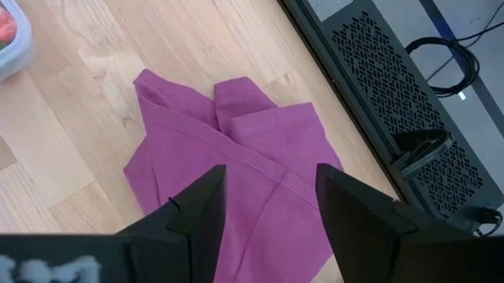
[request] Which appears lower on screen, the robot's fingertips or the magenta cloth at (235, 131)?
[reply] The robot's fingertips.
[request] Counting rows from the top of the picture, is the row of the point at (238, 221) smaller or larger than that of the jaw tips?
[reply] Larger.
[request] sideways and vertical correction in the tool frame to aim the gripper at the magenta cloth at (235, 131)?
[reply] 1.8 cm to the left, then 3.6 cm down.
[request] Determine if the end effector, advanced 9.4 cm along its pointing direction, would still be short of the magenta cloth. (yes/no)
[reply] Yes.
